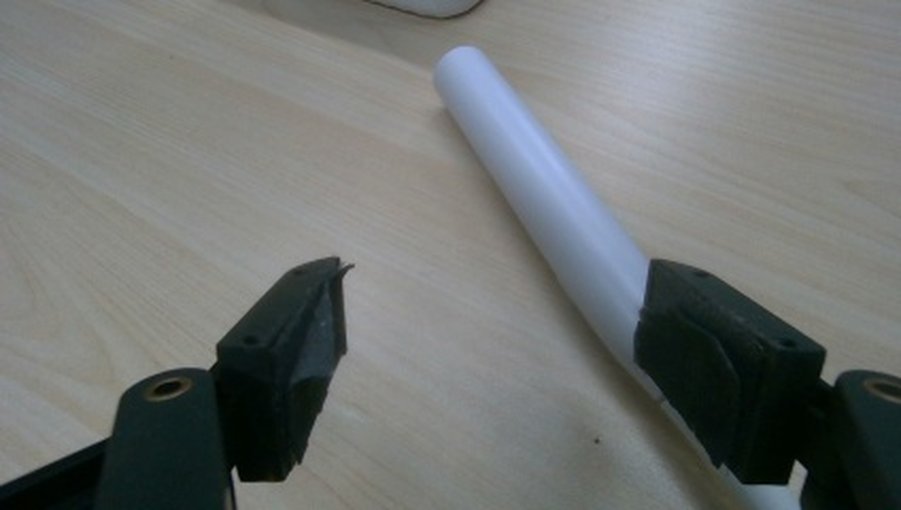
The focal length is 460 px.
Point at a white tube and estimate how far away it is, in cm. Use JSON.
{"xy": [596, 260], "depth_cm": 13.7}
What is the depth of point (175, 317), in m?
0.155
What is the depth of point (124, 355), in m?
0.148
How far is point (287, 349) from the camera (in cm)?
6.8
